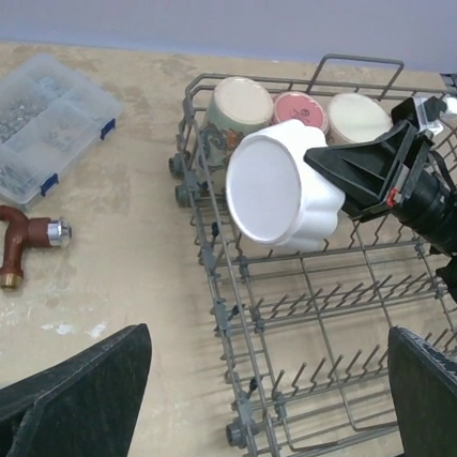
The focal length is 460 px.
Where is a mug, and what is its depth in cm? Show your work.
Position in the image: (239, 112)
Edges: (205, 156), (258, 84)
Size in pixels = sqrt((258 - 205)**2 + (156 - 84)**2) = 89 px
Actual size ~ 11.2 cm
Distance = focal length * actual size / size in pixels = 460 * 11.2 / 89 = 57.9 cm
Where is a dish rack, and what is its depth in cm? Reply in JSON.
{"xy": [305, 307], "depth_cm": 67.1}
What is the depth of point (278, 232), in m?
0.469
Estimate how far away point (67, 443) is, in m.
0.092
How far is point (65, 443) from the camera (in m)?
0.091
